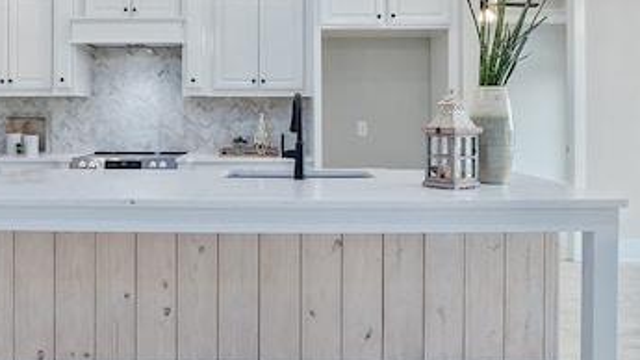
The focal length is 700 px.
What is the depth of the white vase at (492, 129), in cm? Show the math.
Opposite edges: (488, 85), (499, 184)
Actual size: about 37.6 cm
Size in the image = sqrt((499 - 488)^2 + (184 - 85)^2) = 100 px
Distance = focal length * actual size / size in the image = 700 * 37.6 / 100 = 263.2 cm
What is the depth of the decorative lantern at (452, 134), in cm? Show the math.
Opposite edges: (453, 91), (449, 189)
Actual size: about 34.9 cm
Size in the image = sqrt((453 - 449)^2 + (189 - 91)^2) = 98 px
Distance = focal length * actual size / size in the image = 700 * 34.9 / 98 = 249.3 cm
